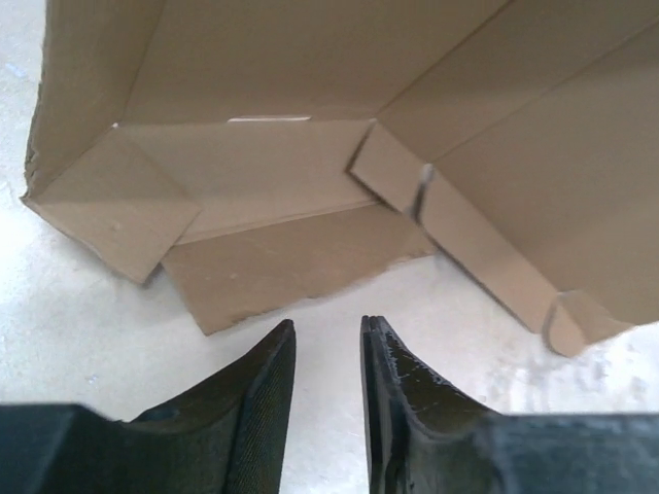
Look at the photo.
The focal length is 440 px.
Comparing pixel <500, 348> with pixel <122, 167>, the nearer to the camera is pixel <122, 167>.
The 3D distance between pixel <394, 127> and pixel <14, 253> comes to 247 millimetres.
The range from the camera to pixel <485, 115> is 300 millimetres.
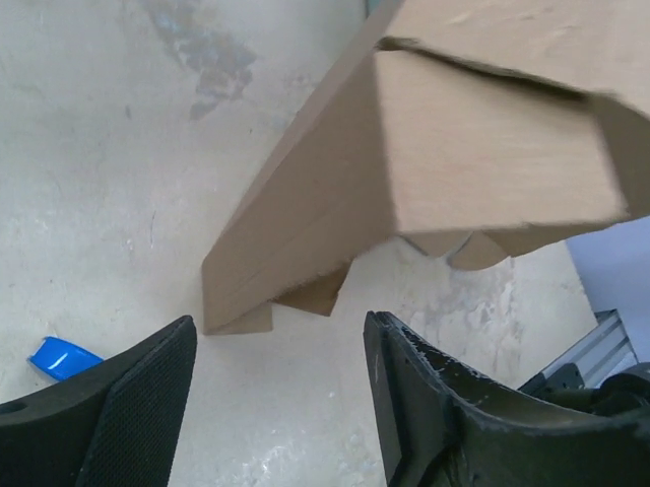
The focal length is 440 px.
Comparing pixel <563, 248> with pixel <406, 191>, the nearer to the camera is pixel <406, 191>.
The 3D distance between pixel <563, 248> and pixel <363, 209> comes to 690 millimetres.
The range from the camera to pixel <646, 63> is 127 millimetres.
